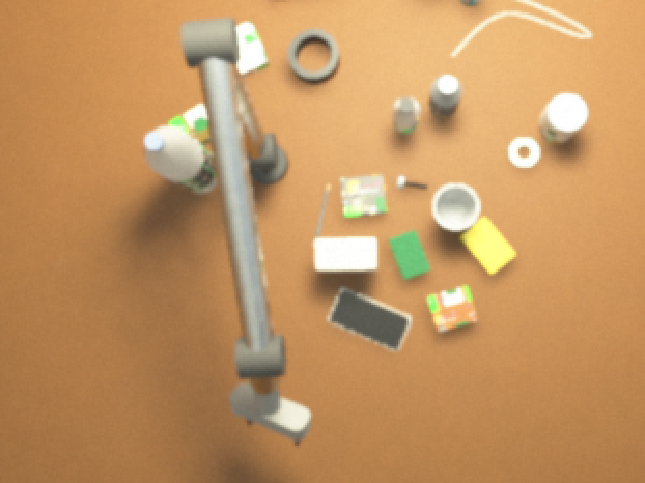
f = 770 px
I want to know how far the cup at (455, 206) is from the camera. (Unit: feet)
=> Roughly 5.0 feet.
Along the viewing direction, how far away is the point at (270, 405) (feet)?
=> About 4.3 feet.
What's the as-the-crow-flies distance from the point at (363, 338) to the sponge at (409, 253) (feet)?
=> approx 0.6 feet
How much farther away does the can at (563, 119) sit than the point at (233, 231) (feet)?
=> Something like 0.8 feet.
